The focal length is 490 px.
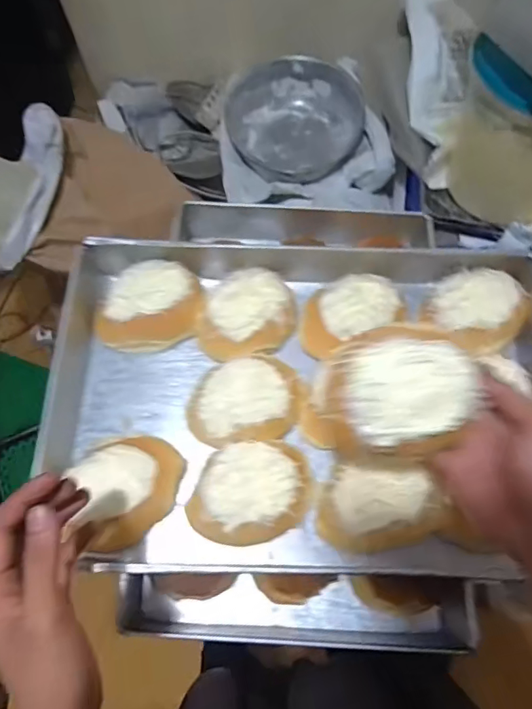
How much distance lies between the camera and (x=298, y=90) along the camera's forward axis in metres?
1.226

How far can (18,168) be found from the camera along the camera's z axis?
991 millimetres

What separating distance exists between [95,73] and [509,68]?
1.135 metres

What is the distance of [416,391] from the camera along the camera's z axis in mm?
330

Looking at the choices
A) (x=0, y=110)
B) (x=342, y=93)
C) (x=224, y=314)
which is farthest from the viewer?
(x=0, y=110)

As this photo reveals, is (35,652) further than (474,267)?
No

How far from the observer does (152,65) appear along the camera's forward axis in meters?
1.371

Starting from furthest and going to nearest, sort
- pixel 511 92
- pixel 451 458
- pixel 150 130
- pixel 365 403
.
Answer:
pixel 150 130, pixel 511 92, pixel 451 458, pixel 365 403

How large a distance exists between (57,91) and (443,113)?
1699 mm

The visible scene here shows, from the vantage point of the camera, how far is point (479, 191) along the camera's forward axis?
89.4cm

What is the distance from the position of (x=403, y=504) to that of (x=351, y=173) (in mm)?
915

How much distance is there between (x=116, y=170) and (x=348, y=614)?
896 millimetres

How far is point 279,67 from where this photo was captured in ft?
3.918

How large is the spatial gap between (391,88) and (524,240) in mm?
396

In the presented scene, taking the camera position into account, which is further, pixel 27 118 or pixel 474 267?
pixel 27 118

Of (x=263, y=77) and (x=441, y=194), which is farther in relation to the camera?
(x=263, y=77)

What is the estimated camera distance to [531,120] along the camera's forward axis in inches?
28.88

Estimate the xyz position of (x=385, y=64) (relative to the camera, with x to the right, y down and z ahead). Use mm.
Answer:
(236, -572, 964)

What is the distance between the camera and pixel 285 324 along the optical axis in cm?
54.5

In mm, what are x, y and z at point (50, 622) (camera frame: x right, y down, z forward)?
(-120, 149, 272)

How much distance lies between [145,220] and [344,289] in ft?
2.056

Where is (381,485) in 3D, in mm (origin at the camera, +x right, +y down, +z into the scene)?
(108, 122, 457)

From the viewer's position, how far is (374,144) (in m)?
1.117
